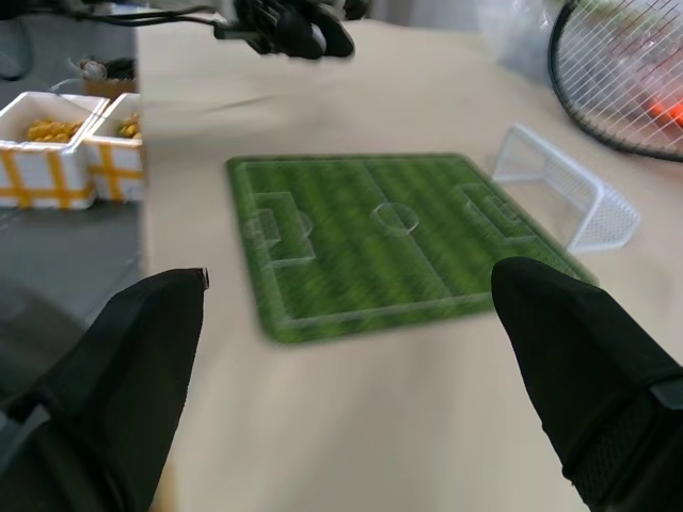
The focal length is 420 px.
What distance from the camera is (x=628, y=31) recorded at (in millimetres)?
525

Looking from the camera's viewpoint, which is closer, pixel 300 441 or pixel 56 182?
pixel 300 441

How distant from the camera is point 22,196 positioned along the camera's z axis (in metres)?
1.310

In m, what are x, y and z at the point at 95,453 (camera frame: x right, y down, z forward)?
(-0.034, 0.028, 0.059)

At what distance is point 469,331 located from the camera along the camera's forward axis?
0.785 feet

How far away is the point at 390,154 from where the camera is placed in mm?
399

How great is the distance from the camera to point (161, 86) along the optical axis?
1.487 feet

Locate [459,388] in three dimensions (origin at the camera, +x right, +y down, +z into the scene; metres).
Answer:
(0.061, 0.066, 0.208)

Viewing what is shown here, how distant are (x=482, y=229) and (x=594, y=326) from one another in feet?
0.864

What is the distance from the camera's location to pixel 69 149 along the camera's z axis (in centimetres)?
123.6

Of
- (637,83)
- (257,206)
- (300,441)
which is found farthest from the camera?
(637,83)

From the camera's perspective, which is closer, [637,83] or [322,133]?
[322,133]

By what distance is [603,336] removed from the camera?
67 mm

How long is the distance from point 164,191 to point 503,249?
0.248 m

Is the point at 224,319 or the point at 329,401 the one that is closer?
the point at 329,401

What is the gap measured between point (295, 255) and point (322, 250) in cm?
1.9

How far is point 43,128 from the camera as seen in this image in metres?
1.406

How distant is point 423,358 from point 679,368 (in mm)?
164

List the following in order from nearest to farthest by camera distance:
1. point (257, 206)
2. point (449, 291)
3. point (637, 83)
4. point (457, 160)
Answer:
point (449, 291), point (257, 206), point (457, 160), point (637, 83)

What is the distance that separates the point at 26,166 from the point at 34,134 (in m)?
0.190

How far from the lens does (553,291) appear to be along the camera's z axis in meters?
0.080

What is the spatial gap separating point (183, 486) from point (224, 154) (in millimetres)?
267

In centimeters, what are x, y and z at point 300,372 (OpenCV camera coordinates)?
(-1.7, 5.7, 20.5)
